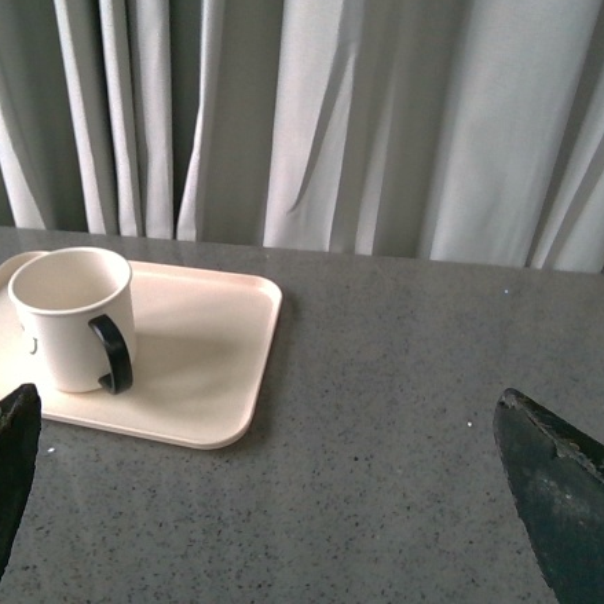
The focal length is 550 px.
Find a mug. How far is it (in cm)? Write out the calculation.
Location: (72, 293)
Edge pixels: (68, 248), (77, 392)
Size in the image = √((77 - 68)² + (392 - 248)²) = 144 px
True size ≈ 11.7 cm
Depth = focal length × true size / size in the image = 550 × 11.7 / 144 = 44.7 cm
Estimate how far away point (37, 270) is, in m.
0.438
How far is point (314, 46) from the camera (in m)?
0.487
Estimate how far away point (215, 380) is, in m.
0.456
